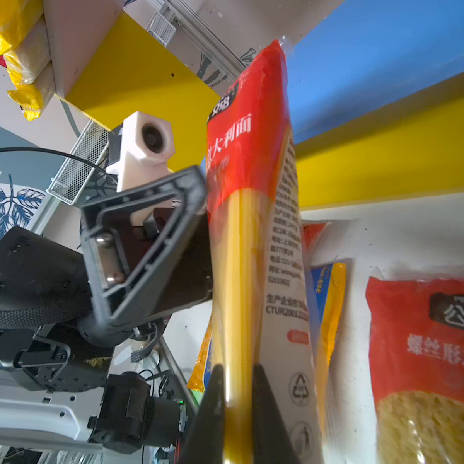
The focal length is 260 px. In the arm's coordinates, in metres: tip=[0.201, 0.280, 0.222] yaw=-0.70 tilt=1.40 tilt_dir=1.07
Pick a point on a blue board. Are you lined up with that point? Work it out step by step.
Blue board: at (382, 49)
Spot straight below the gripper: (429, 451)
Gap right in the picture ≈ 0.127 m (as if seen from straight overhead; perspective puts the point's pixel left of the landing spot)
Gap up in the picture ≈ 0.231 m
Picture right, in the arm's axes = (cos(yaw), sin(yaw)) = (cos(-0.70), sin(-0.70)) = (0.765, -0.644)
Picture up, in the arm's axes = (-sin(yaw), cos(yaw)) = (0.644, 0.765)
Move = gap right × picture right + gap up × picture up = 0.127 × (0.765, -0.644) + 0.231 × (0.644, 0.765) = (0.246, 0.095) m
Goal = tip + move = (0.201, 0.280) + (0.246, 0.095) = (0.447, 0.375) m
Length of the move = √(0.246² + 0.095²) = 0.264 m
Lined up (within 0.02 m)? 0.264 ≥ 0.02, so no
